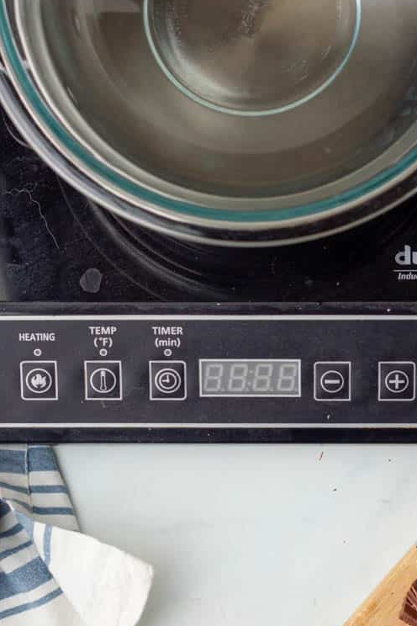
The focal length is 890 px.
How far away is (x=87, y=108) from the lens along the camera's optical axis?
543 mm

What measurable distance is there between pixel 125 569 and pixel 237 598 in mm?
98

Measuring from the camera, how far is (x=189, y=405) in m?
0.60

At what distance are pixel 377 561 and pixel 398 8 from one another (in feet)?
1.34

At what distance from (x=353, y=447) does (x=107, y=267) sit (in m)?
0.24

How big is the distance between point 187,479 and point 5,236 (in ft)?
0.76

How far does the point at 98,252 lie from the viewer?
0.59m

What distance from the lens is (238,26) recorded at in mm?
553

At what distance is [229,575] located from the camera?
2.28 ft

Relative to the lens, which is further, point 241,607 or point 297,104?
point 241,607

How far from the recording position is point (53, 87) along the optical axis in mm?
534

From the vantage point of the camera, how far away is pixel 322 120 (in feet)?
1.80

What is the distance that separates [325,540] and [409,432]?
0.14 metres

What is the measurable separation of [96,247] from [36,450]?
0.58ft

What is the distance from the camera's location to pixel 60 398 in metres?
0.60

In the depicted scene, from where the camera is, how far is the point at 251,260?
1.93 feet

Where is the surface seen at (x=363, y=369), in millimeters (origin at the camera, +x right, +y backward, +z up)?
(104, -592, -38)

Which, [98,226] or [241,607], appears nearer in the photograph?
[98,226]

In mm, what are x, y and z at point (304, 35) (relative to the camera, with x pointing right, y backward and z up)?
(61, -553, 175)

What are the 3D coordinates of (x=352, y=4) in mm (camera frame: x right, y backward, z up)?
(92, -554, 196)
